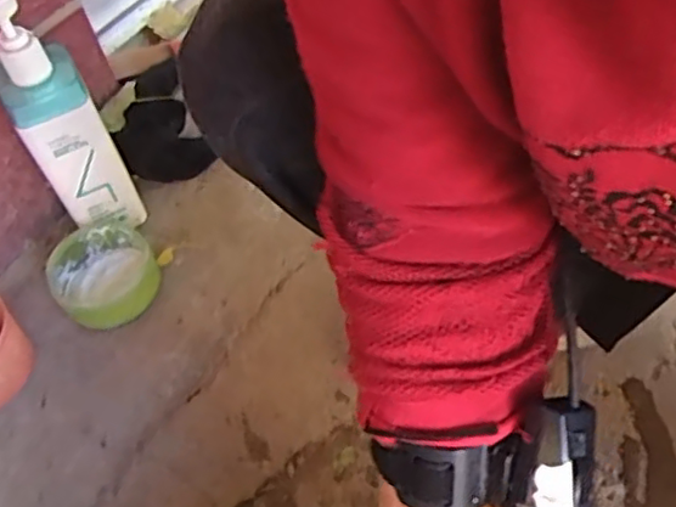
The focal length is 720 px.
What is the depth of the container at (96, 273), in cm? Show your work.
Edge pixels: (55, 301), (151, 246)
Real size ~ 11.1 cm
Size in pixels = sqrt((151 - 55)**2 + (301 - 246)**2) = 111 px
Distance = focal length * real size / size in pixels = 720 * 11.1 / 111 = 72.0 cm
